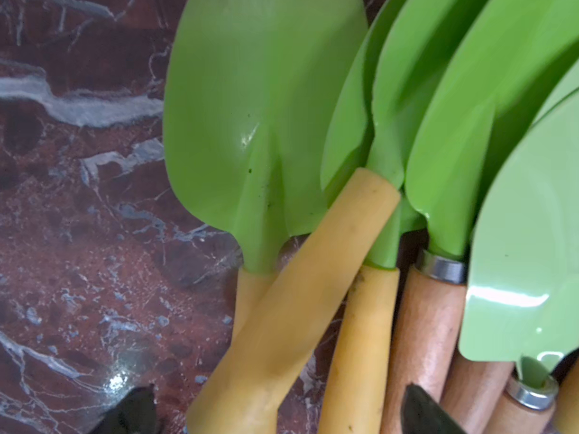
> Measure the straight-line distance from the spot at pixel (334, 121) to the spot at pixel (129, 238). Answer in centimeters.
9.4
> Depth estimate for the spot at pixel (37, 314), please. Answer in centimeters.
14.2
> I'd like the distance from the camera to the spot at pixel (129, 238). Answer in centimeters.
13.1
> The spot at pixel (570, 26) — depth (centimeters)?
10.0
